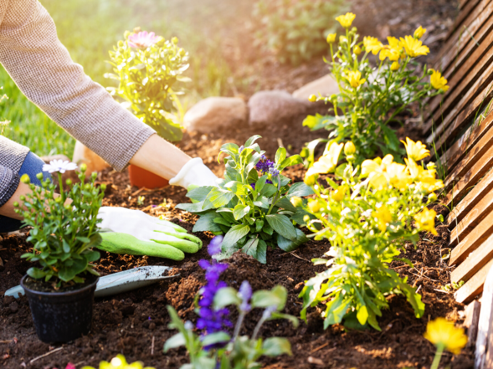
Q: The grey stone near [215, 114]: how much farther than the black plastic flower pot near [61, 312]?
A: 71.8 cm.
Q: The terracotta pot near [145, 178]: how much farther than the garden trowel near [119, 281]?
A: 34.4 cm.
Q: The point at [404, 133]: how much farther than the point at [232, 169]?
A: 32.7 cm.
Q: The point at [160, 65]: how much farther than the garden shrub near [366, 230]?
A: 41.7 cm.
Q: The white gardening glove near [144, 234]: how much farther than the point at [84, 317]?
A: 18.8 cm.
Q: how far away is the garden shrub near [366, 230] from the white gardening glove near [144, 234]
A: 40.6 cm.
